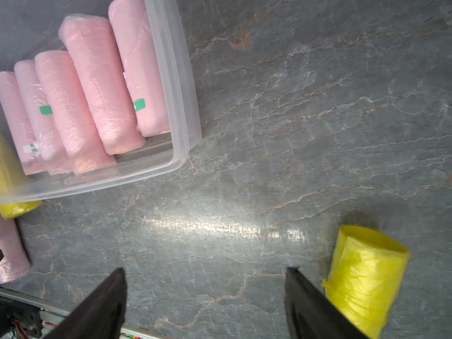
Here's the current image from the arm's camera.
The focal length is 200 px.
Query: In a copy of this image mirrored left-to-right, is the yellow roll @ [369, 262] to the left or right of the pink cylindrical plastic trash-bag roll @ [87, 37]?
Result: left
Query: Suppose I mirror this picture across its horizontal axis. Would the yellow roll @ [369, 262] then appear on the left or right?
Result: right
